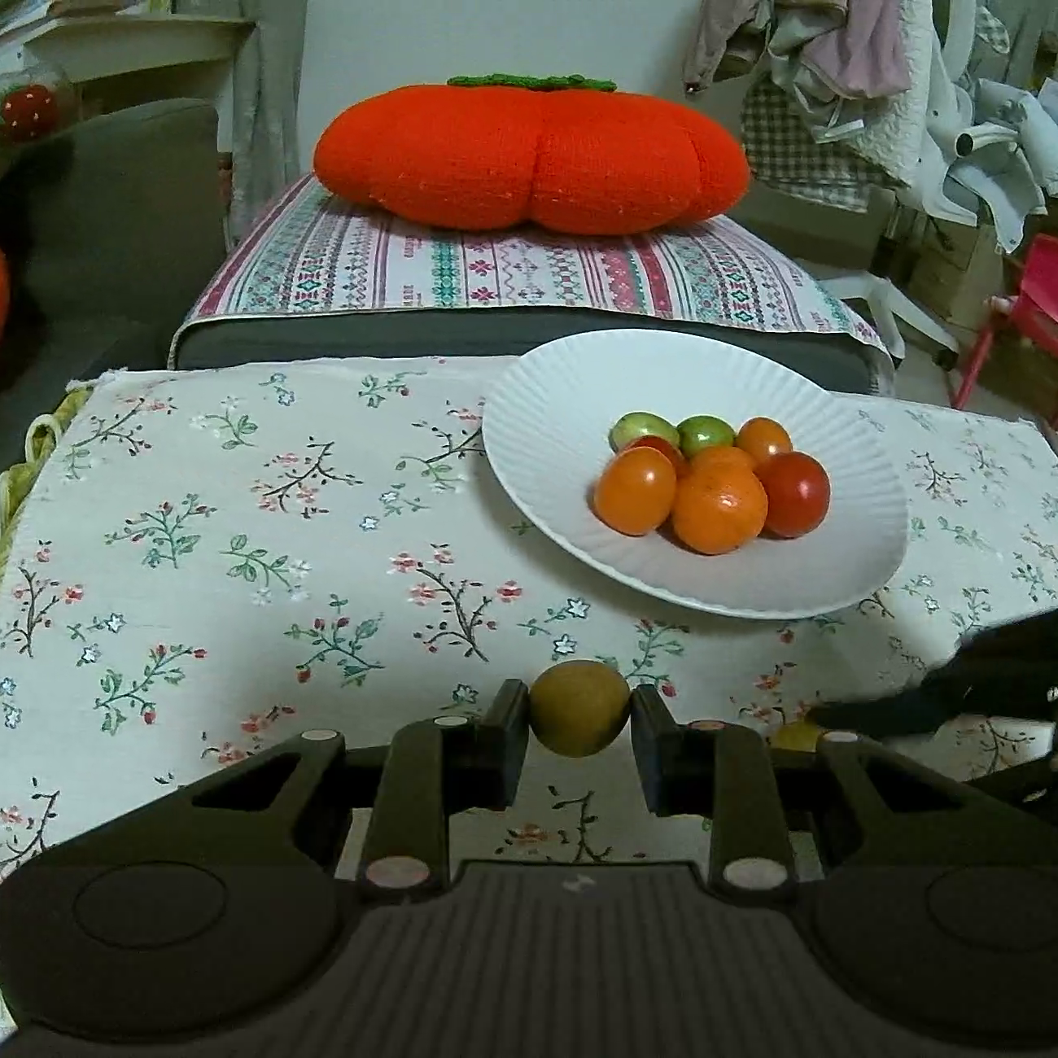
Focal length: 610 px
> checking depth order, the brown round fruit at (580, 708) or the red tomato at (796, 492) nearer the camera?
the brown round fruit
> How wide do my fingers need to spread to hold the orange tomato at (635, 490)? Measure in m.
0.033 metres
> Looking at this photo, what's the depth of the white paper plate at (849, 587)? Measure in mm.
235 millimetres
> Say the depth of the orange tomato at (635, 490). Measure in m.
0.244 metres
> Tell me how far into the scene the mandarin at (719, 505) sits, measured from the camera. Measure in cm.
24.9 centimetres
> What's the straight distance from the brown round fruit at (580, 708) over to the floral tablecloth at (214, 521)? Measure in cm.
21.6 centimetres
